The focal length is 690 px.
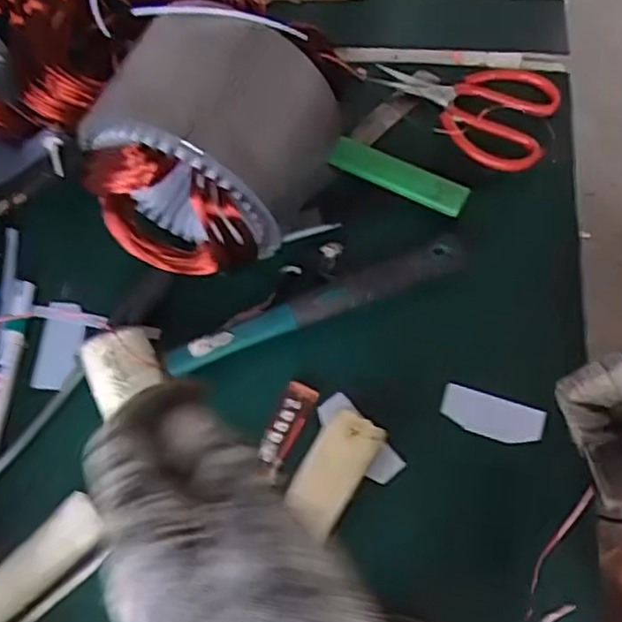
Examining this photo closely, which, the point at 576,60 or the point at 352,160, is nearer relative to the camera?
the point at 352,160

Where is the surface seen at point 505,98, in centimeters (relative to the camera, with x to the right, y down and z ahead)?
(16.6, -18.1, 58.9)

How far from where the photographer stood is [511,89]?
0.595 meters

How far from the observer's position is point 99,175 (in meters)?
0.434

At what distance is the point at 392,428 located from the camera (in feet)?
1.619

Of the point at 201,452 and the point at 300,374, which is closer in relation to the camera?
the point at 201,452

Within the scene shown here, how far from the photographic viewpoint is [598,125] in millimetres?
1517

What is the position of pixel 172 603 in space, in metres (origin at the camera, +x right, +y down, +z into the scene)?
(-0.036, 0.075, 0.177)

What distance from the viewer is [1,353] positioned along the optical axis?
0.515 m

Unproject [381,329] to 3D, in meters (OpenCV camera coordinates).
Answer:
(0.052, 0.014, 0.512)

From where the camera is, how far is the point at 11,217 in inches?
22.08

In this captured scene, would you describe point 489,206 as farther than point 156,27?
Yes

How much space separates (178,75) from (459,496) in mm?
337

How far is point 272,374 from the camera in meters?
0.499

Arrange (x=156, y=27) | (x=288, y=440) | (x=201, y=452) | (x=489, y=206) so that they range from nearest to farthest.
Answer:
(x=201, y=452) < (x=156, y=27) < (x=288, y=440) < (x=489, y=206)

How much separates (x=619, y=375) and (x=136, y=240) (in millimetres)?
344

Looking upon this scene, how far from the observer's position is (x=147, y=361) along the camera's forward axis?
473 millimetres

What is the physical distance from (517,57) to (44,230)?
17.30 inches

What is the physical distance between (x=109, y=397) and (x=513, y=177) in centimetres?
35.8

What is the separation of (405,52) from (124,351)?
361mm

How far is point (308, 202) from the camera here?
22.33 inches

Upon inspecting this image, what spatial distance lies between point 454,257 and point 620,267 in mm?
977

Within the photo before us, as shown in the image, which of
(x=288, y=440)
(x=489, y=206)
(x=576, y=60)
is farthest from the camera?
(x=576, y=60)
